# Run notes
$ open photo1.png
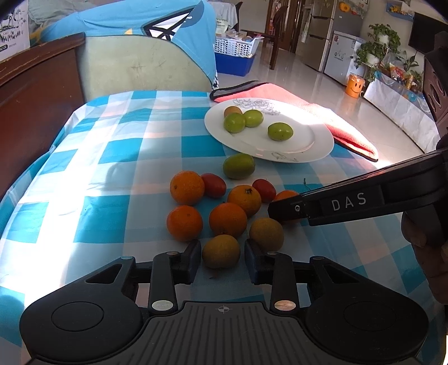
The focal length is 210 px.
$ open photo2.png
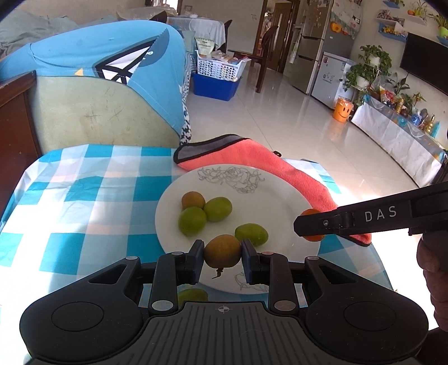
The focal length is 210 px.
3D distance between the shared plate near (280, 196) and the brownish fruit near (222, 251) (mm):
179
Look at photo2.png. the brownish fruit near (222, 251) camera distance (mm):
141
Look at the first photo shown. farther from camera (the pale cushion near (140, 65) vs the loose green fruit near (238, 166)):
pale cushion
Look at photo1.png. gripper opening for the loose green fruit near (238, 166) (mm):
36
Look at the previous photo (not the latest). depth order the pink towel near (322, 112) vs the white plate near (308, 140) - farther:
pink towel
